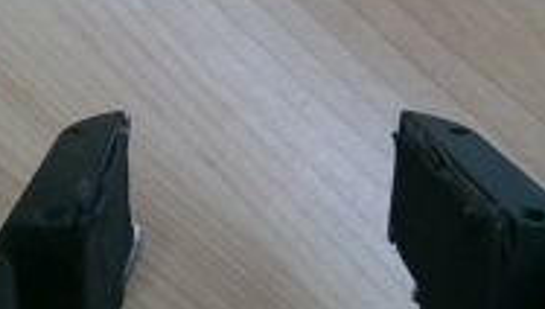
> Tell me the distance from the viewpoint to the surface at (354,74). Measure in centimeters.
About 19.2 cm.
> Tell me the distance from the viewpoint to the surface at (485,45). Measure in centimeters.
It's 19.8 cm away.
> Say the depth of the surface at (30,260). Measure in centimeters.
I'd estimate 7.0 cm.
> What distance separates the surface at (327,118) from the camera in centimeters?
The depth is 18.9 cm.
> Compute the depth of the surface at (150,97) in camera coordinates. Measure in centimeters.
Estimated at 18.4 cm.
